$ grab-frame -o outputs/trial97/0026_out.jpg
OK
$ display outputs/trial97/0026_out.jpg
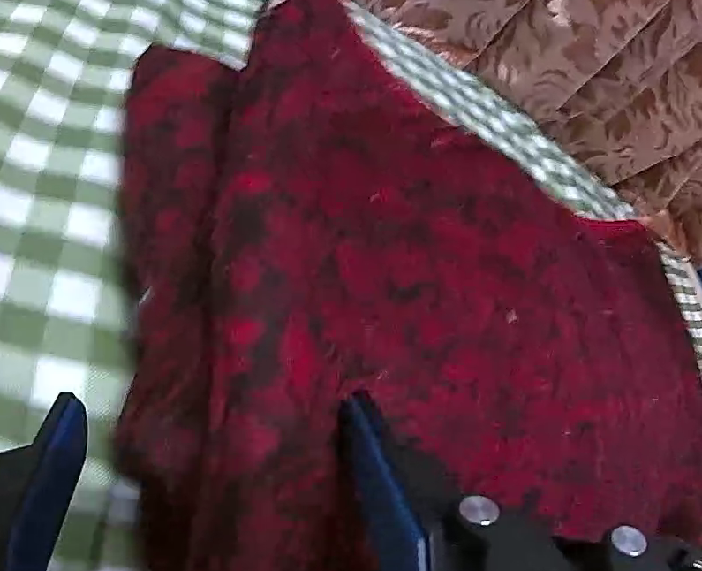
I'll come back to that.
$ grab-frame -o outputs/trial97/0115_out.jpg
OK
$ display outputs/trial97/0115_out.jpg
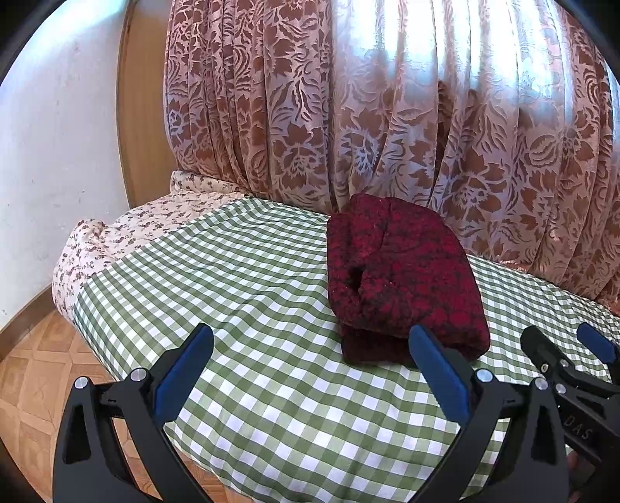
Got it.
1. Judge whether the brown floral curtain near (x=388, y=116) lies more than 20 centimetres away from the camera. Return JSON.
{"answer": true}
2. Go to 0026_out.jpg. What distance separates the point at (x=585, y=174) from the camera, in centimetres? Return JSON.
{"answer_cm": 66.6}
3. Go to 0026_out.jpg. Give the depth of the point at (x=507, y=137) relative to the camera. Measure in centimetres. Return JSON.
{"answer_cm": 52.9}
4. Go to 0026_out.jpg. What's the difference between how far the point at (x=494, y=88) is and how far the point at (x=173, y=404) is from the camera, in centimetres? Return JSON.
{"answer_cm": 47.2}
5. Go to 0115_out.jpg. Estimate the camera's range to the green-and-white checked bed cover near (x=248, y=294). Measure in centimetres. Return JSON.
{"answer_cm": 36.9}
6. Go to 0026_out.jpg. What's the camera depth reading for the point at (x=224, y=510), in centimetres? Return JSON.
{"answer_cm": 10.8}
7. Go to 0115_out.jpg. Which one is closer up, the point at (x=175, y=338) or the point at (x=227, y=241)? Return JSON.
{"answer": "point at (x=175, y=338)"}
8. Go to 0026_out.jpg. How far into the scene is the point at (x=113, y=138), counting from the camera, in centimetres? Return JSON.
{"answer_cm": 19.5}
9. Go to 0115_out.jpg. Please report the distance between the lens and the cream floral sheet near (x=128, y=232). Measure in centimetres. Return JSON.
{"answer_cm": 54.1}
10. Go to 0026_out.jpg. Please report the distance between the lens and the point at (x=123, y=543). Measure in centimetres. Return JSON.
{"answer_cm": 12.5}
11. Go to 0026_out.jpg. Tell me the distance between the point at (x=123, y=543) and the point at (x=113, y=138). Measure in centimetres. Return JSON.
{"answer_cm": 15.2}
